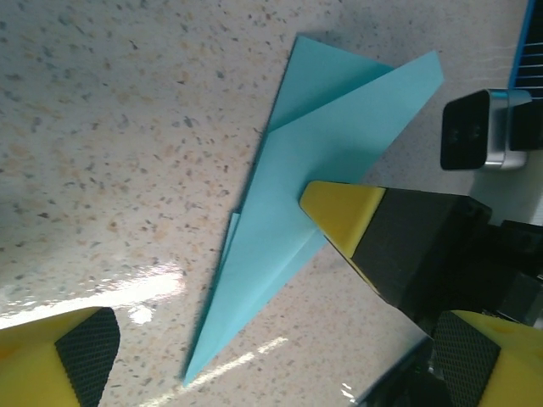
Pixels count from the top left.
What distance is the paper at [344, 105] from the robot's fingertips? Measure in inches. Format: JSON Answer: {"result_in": 5.3}
